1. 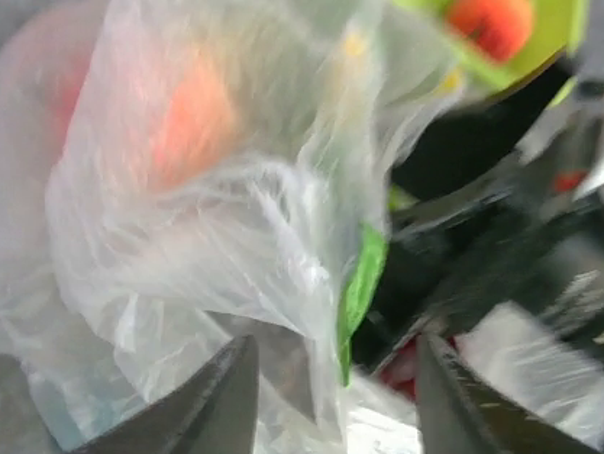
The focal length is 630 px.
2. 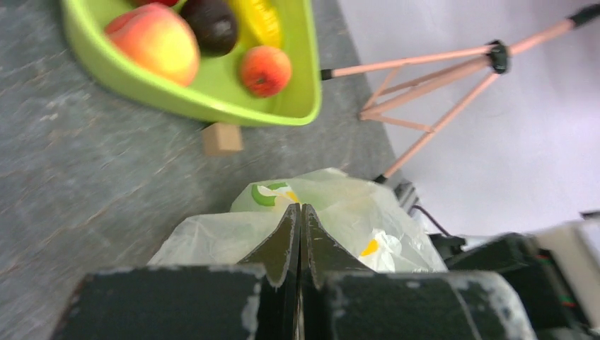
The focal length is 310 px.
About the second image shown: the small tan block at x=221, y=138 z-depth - 32.2 cm
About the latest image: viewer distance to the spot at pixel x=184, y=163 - 31.5 cm
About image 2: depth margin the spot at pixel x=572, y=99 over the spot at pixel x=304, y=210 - 45.5 cm
